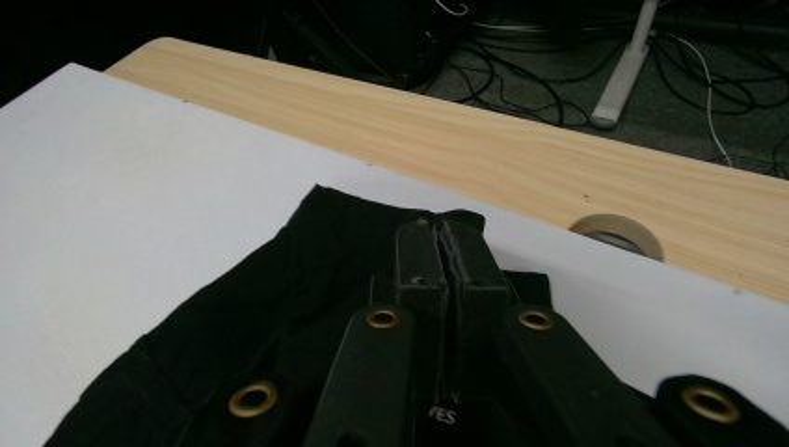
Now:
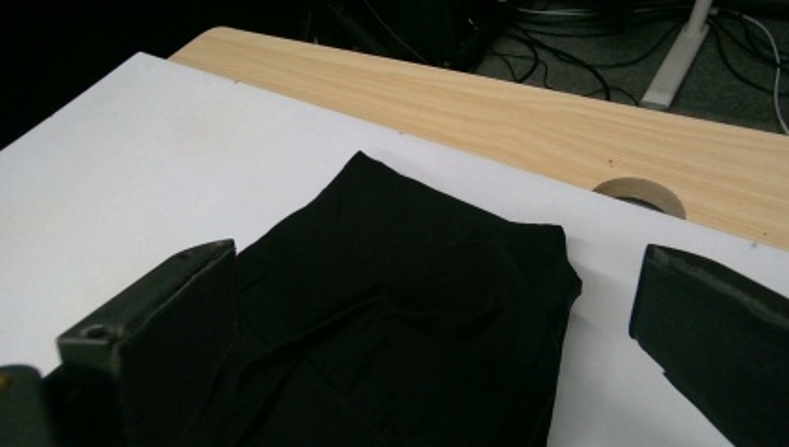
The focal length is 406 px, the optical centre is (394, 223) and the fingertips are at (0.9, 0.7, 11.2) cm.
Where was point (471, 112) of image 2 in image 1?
[442, 140]
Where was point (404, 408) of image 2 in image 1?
out of view
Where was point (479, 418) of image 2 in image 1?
out of view
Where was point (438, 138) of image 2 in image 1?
[407, 167]
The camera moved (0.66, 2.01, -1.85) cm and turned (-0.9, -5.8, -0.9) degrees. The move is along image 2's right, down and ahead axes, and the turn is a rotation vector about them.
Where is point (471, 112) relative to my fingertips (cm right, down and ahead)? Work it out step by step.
Same point in image 1: (442, 140)
Lens distortion: small
Corrected for the turn = (442, 140) rotated by (0.9, 5.8, 0.9) degrees = (486, 133)
Parallax in y = 133 − 112 = 21 px
Pixels from centre = 133 − 223 = -90 px
Depth = (focal length × move down − pixels from centre × move ahead) ÷ parallax = (406 × 2.01 − (-90) × (-1.85)) ÷ 21 = (816.06 − 166.5) ÷ 21 = 649.56 ÷ 21 = 30.9 cm
Right of the camera = (x − centre x) × depth ÷ focal length = (471 − 394) × 30.9 ÷ 406 = 5.9 cm
Down from the camera = (y − centre y) × depth ÷ focal length = (112 − 223) × 30.9 ÷ 406 = -8.4 cm
Offset = (right, down, depth) − fingertips = (5.9, -8.4, 30.9) − (0.9, 0.7, 11.2) = (5.0, -9.1, 19.7) cm
Between the fingers? no
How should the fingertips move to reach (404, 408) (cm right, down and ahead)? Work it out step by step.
Same point in image 1: out of view, so can't triangulate
Estimated depth ≈ 15.3 cm
Right of the camera = (x − centre x) × depth ÷ focal length = (404 − 394) × 15.3 ÷ 406 = 0.4 cm
Down from the camera = (y − centre y) × depth ÷ focal length = (408 − 223) × 15.3 ÷ 406 = 7.0 cm
Offset = (right, down, depth) − fingertips = (0.4, 7.0, 15.3) − (0.9, 0.7, 11.2) = (-0.5, 6.3, 4.1) cm
Between the fingers? no
